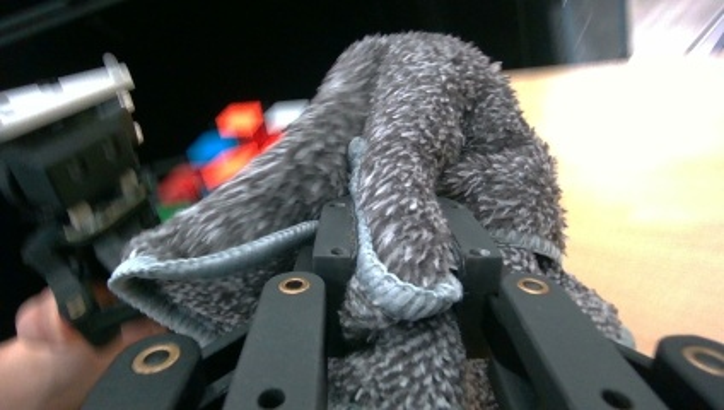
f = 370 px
I wonder if the spot at pixel (x=362, y=127) is further away from the camera than the cube near (x=231, y=142). Return a boolean.
=> false
hey which is further back, the spot at pixel (x=106, y=163) or the spot at pixel (x=197, y=279)
=> spot at pixel (x=106, y=163)
Distance from camera: which is greater, the spot at pixel (x=642, y=339) or the spot at pixel (x=432, y=67)?
=> spot at pixel (x=642, y=339)
Answer this for the image: the spot at pixel (x=439, y=130) closer to the camera than the spot at pixel (x=437, y=371)? Return a boolean.
=> false
Estimate the real-world distance between the cube near (x=231, y=142) and the spot at pixel (x=642, y=339). (in cm) Just the number.
=> 21.2
